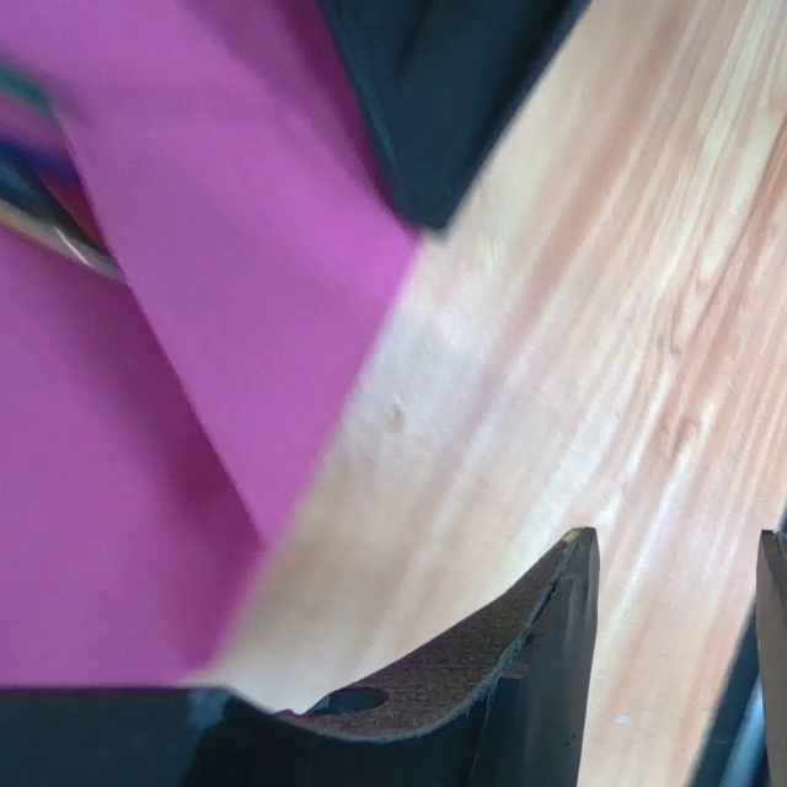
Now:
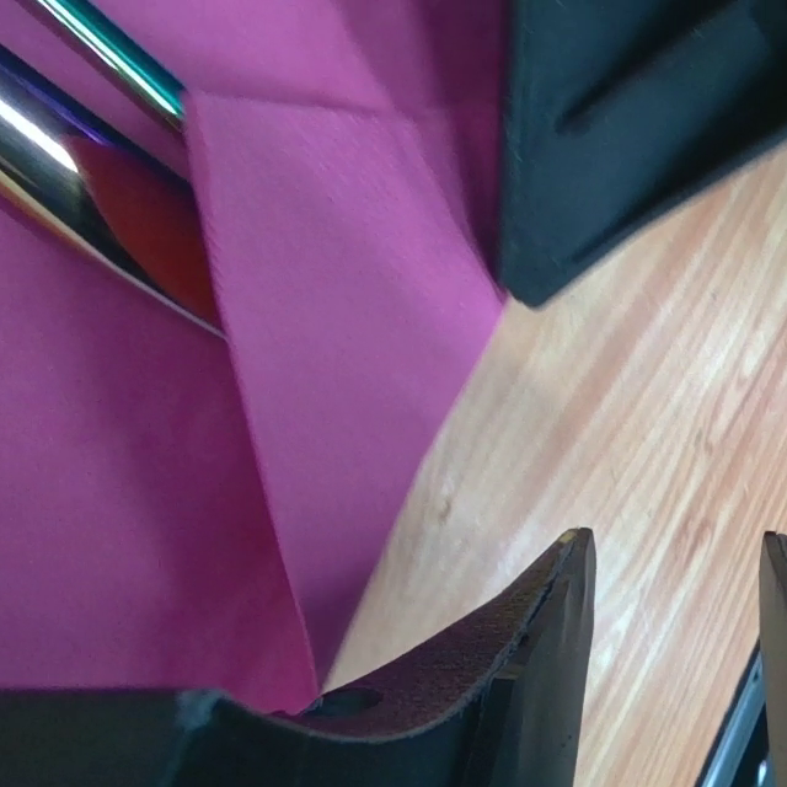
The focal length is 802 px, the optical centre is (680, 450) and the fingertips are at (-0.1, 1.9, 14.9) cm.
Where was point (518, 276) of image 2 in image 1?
[414, 201]
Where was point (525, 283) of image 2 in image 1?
[423, 207]
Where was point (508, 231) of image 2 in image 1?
[391, 156]
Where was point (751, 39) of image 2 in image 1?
out of view
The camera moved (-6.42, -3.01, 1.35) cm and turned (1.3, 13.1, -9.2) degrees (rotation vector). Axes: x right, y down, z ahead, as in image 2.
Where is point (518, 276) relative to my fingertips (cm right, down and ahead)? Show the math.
In image 1: (414, 201)
Lens distortion: small
Without the rotation = (414, 201) rotated by (-1.3, -13.1, 9.2) degrees = (242, 137)
Shift in x = 242 - 518 = -276 px
Pixels from centre = 242 - 680 = -438 px
Depth = (focal length * move right - pixels from centre * move ahead) / shift = (802 * (-6.42) - (-438) * 1.35) / (-276) = (-5148.84 - (-591.3)) / (-276) = -4557.54 / (-276) = 16.5 cm
Right of the camera = (x - centre x) * depth / focal length = (518 - 680) * 16.5 / 802 = -3.3 cm
Down from the camera = (y - centre y) * depth / focal length = (276 - 450) * 16.5 / 802 = -3.6 cm
From the fingertips = (right, down, depth) - fingertips = (-3.3, -3.6, 16.5) - (-0.1, 1.9, 14.9) = (-3.2, -5.5, 1.6) cm
Is that point where the fingertips would close? no
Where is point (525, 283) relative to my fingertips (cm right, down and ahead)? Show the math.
In image 1: (423, 207)
Lens distortion: small
Without the rotation = (423, 207) rotated by (-1.3, -13.1, 9.2) degrees = (252, 146)
Shift in x = 252 - 525 = -273 px
Pixels from centre = 252 - 680 = -428 px
Depth = (focal length * move right - pixels from centre * move ahead) / shift = (802 * (-6.42) - (-428) * 1.35) / (-273) = (-5148.84 - (-577.8)) / (-273) = -4571.04 / (-273) = 16.7 cm
Right of the camera = (x - centre x) * depth / focal length = (525 - 680) * 16.7 / 802 = -3.2 cm
Down from the camera = (y - centre y) * depth / focal length = (283 - 450) * 16.7 / 802 = -3.5 cm
From the fingertips = (right, down, depth) - fingertips = (-3.2, -3.5, 16.7) - (-0.1, 1.9, 14.9) = (-3.1, -5.4, 1.8) cm
Is that point where the fingertips would close? no
